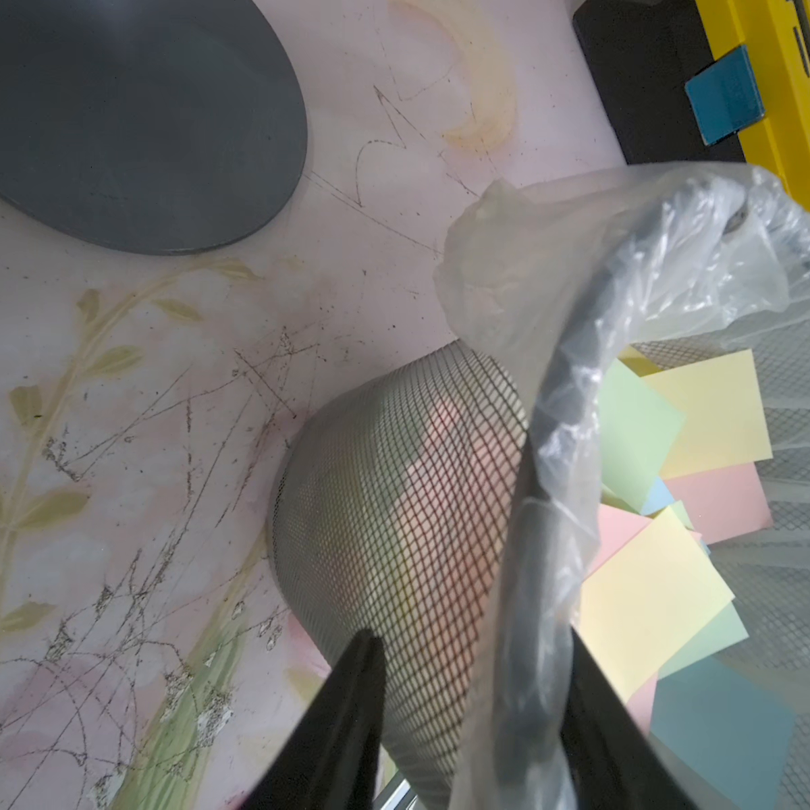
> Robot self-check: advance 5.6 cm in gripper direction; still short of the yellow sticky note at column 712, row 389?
yes
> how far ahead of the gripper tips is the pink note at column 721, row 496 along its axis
0.118 m
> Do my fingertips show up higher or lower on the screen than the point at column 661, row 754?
higher
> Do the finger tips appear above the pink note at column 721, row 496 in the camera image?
no
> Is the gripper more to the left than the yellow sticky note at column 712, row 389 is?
yes
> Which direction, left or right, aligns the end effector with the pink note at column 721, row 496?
right
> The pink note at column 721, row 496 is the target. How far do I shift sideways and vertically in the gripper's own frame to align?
right: 0.127 m, down: 0.055 m
